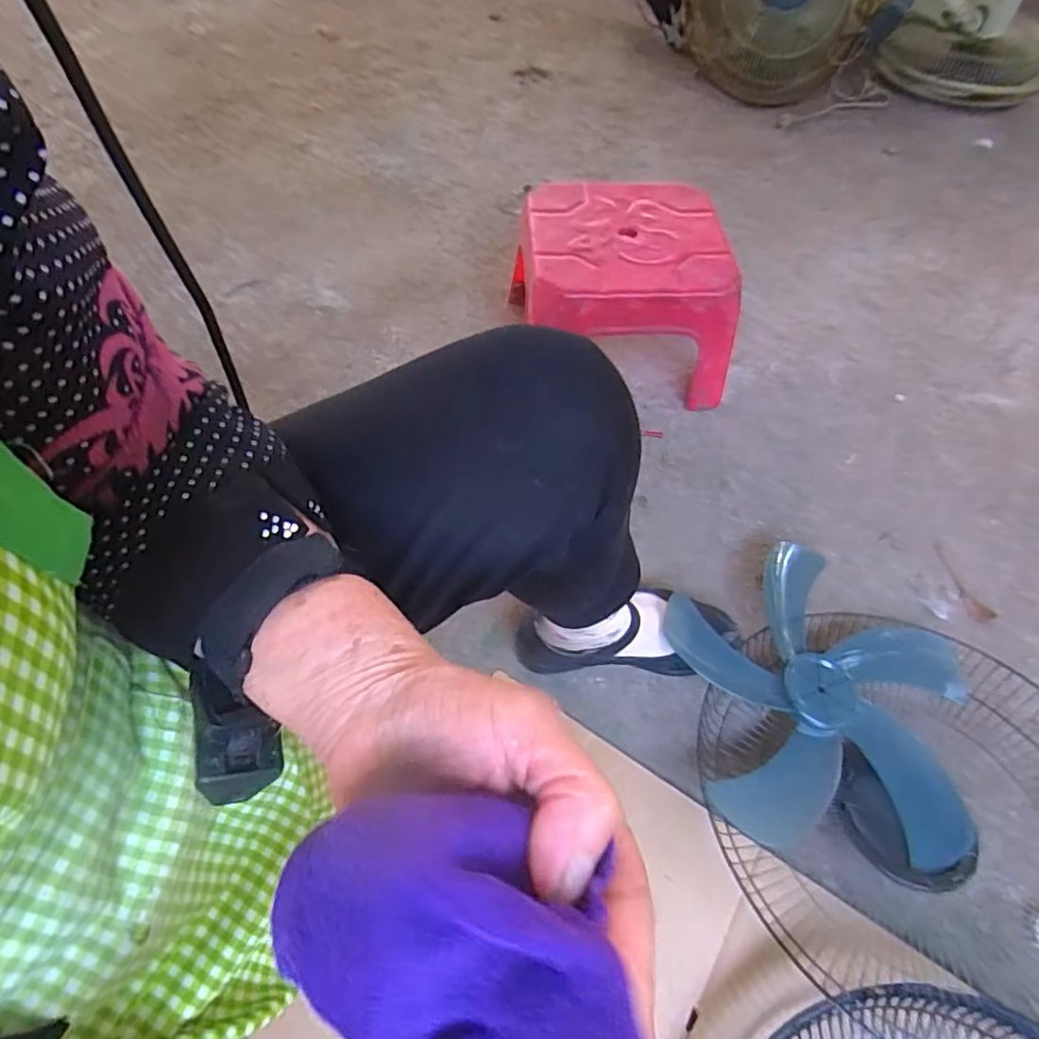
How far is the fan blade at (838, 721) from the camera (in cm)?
63.2
